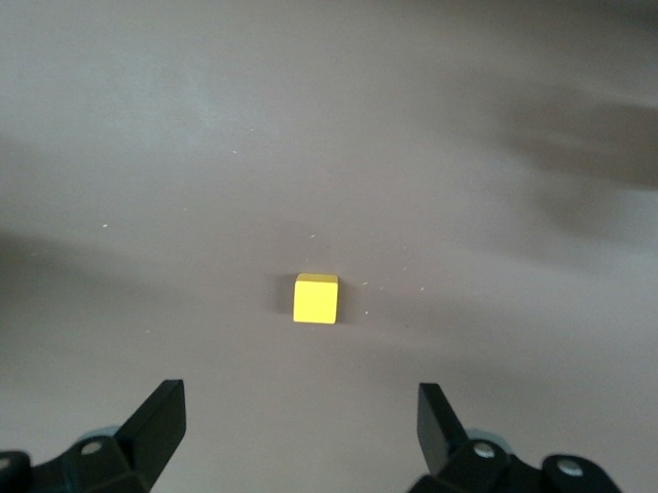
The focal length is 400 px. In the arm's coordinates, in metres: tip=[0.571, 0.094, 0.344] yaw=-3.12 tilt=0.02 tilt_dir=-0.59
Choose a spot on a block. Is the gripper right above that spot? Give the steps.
Block: pixel (316, 290)
Going straight down, the gripper lands at: (325, 267)
Error right in the picture ≈ -0.010 m
Error up in the picture ≈ -0.020 m
Picture right, in the arm's axes = (cos(yaw), sin(yaw)) = (cos(-3.12), sin(-3.12)) = (-1.000, -0.022)
Picture up, in the arm's axes = (-sin(yaw), cos(yaw)) = (0.022, -1.000)
Move = error right × picture right + error up × picture up = -0.010 × (-1.000, -0.022) + (-0.020) × (0.022, -1.000) = (0.010, 0.020) m
Goal = tip + move = (0.571, 0.094) + (0.010, 0.020) = (0.581, 0.114) m
Length of the move = √(0.010² + 0.020²) = 0.022 m
Lined up (within 0.02 m)? 0.022 ≥ 0.02, so no
